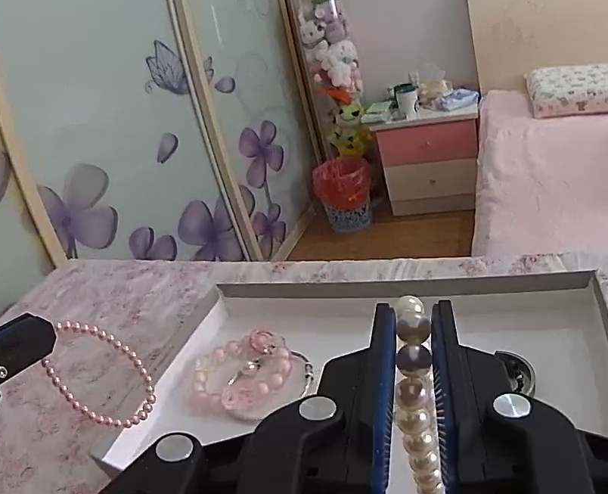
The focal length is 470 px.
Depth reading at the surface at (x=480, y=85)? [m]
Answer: Roughly 1.93 m.
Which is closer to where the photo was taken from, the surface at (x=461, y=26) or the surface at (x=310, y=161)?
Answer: Going with the surface at (x=461, y=26).
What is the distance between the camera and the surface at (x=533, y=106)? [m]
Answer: 1.57 m or so.
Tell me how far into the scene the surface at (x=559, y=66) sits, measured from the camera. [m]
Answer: The depth is 1.68 m.
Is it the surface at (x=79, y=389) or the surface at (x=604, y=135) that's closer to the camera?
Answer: The surface at (x=79, y=389) is closest.
